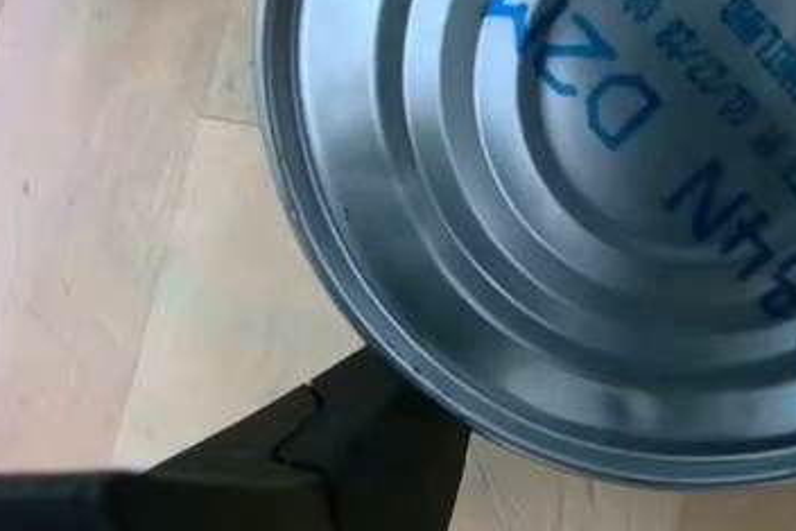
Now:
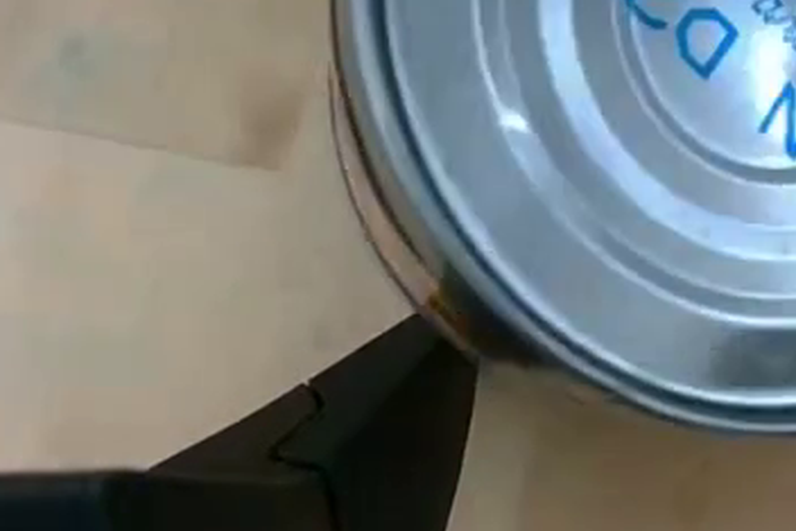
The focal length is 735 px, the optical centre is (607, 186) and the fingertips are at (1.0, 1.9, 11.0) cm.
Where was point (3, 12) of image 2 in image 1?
[201, 22]
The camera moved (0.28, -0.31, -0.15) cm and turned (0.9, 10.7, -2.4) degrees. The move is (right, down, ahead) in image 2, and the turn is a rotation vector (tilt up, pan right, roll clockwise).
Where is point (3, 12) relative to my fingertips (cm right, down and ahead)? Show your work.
Same point in image 1: (201, 22)
Lens distortion: small
With the camera's turn undone = (201, 22) rotated by (-0.9, -10.7, 2.4) degrees = (9, -9)
Disparity in y = -9 - 12 = -21 px
Pixels from centre = -9 - 186 = -195 px
Depth = (focal length * move down - pixels from centre * move ahead) / disparity = (735 * (-0.31) - (-195) * (-0.15)) / (-21) = (-227.85 - 29.25) / (-21) = -257.1 / (-21) = 12.2 cm
Right of the camera ≈ -10.2 cm
Down from the camera ≈ -2.9 cm
From the fingertips = (right, down, depth) - fingertips = (-10.2, -2.9, 12.2) - (1.0, 1.9, 11.0) = (-11.2, -4.8, 1.2) cm
Between the fingers? no
